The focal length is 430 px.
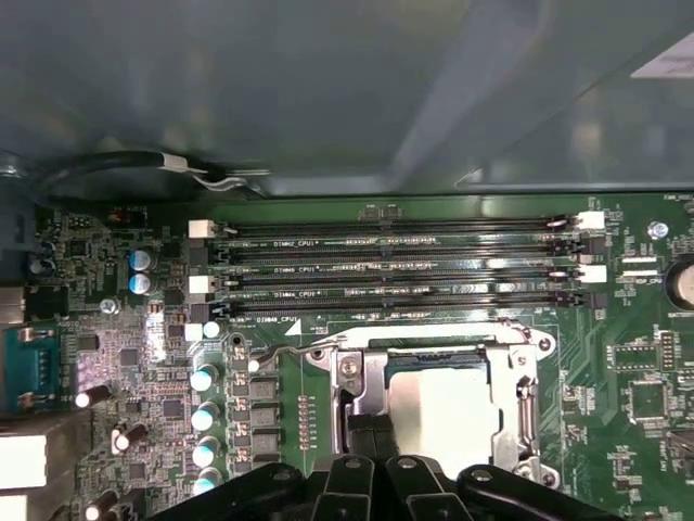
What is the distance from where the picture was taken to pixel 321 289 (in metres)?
0.174

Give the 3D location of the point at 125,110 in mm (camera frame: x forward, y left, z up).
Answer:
(95, 49, 34)

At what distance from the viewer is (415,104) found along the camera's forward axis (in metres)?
0.096

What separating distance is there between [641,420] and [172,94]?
21.1 cm

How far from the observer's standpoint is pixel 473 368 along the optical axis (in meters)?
0.169

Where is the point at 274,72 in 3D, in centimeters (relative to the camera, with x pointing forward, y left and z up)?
(8.1, 1.3, 3.6)

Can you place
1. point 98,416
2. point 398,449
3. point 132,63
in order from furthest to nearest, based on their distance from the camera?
point 98,416 > point 398,449 > point 132,63

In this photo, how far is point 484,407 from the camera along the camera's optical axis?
0.553ft

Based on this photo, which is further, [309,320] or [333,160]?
[309,320]

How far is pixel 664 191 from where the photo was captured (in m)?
0.183

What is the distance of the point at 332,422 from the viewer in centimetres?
17.1

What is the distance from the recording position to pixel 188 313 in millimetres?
171

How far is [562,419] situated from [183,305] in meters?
0.162

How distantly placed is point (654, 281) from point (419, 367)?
10.9 centimetres

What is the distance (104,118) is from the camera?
99mm

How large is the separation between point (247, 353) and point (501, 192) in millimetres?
122

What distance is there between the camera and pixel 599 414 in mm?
179

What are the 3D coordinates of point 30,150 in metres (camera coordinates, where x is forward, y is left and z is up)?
(0.111, 0.082, 0.030)

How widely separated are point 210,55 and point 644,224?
0.187 meters

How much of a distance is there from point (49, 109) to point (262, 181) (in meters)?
0.082

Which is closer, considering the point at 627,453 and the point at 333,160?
the point at 333,160

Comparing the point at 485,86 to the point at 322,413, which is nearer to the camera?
the point at 485,86

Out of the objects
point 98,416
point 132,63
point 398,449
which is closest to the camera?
point 132,63
